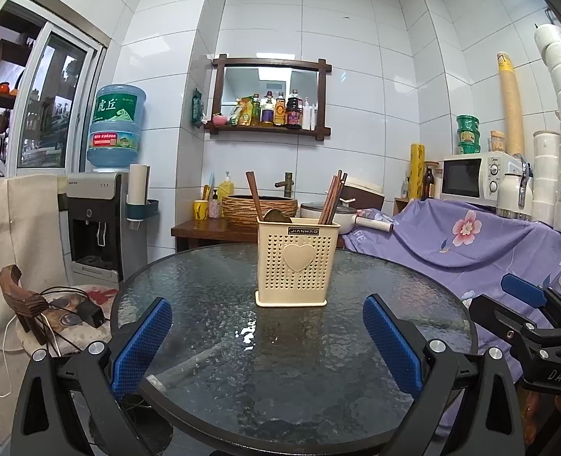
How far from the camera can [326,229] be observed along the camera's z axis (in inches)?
15.75

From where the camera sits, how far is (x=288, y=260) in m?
0.402

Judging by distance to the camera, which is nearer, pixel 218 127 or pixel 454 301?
pixel 454 301

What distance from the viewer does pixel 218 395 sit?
0.203m

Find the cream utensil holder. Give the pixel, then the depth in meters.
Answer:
(293, 266), 0.406 meters

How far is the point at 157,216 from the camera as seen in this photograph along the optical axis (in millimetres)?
1068

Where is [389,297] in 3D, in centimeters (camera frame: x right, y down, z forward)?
(24.2, 15.3, 47.6)

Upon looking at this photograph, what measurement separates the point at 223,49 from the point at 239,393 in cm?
180.5

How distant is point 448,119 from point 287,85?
1053mm

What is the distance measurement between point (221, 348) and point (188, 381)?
78 millimetres

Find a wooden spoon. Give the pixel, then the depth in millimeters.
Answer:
[254,197], 432 millimeters

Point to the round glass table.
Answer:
(198, 406)

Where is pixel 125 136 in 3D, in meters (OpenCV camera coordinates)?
(-0.666, -0.399, 0.816)

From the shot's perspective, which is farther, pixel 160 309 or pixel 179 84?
pixel 179 84

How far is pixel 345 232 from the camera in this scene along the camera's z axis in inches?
42.65

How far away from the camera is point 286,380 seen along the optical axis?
0.239 m

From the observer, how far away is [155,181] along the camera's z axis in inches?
40.81

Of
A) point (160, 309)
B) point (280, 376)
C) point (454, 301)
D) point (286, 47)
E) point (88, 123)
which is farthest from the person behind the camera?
point (286, 47)

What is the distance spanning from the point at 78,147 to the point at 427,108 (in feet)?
6.974

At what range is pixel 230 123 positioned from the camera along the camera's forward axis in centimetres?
130.6
